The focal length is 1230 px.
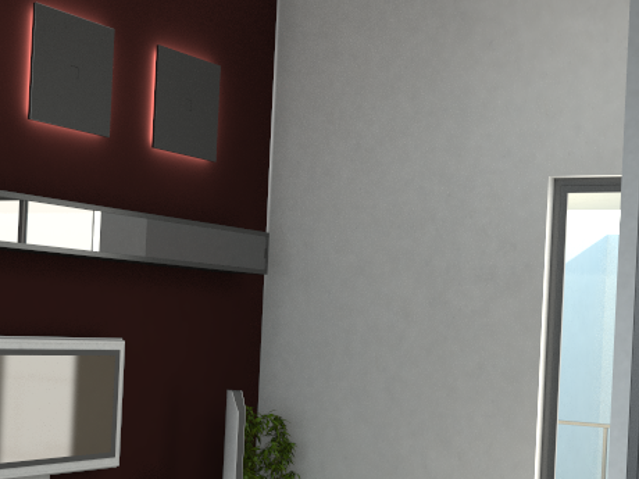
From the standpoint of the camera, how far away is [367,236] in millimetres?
8899

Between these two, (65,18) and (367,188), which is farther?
(367,188)

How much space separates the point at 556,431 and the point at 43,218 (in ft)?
11.8

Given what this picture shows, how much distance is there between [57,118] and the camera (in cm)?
742

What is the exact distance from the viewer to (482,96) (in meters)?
8.51

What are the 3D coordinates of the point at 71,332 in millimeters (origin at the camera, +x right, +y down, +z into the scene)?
(-1516, 573, 7583)

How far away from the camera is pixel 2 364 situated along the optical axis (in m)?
6.84

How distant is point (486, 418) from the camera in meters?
8.29

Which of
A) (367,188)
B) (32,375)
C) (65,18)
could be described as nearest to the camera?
(32,375)

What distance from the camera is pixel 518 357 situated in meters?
8.21

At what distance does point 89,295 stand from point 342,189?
2195mm

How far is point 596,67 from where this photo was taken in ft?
26.6

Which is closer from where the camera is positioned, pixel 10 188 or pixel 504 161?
pixel 10 188

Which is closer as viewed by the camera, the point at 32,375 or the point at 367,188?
the point at 32,375

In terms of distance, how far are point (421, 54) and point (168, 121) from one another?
187 cm

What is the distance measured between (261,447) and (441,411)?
1536mm

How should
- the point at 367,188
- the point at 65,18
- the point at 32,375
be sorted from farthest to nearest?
the point at 367,188 > the point at 65,18 > the point at 32,375

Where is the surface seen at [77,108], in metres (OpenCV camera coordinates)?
(-1.46, -0.78, 7.56)

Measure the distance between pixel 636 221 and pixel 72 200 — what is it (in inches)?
195

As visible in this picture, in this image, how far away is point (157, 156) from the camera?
8280 mm

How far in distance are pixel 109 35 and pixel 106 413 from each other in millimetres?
2341

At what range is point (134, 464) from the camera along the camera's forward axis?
806 centimetres

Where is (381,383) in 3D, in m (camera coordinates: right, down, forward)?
(0.44, 1.03, 8.74)
